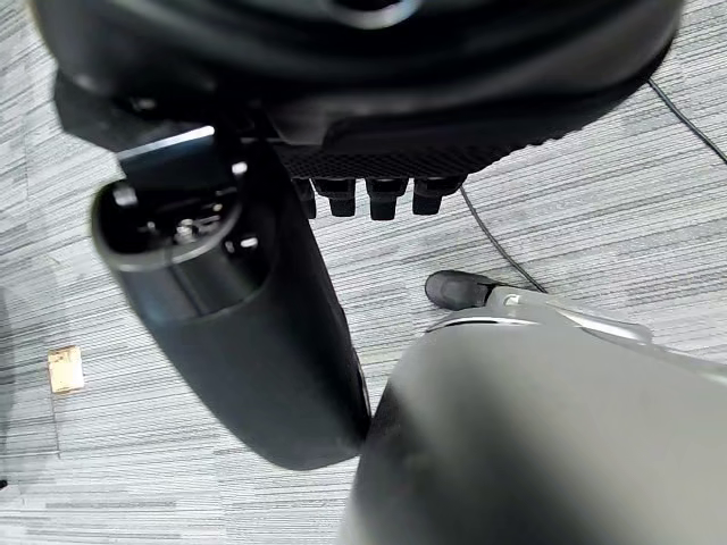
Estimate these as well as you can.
[INFO] closest to lens, the spot at pixel (x=111, y=296) or the spot at pixel (x=435, y=454): the spot at pixel (x=435, y=454)
[INFO] measured depth of the spot at pixel (x=586, y=132): 56 cm
[INFO] the spot at pixel (x=74, y=235) depth: 91 cm
[INFO] the spot at pixel (x=85, y=294) camera depth: 89 cm
[INFO] more distant of the spot at pixel (x=312, y=367) / the spot at pixel (x=190, y=445): the spot at pixel (x=190, y=445)
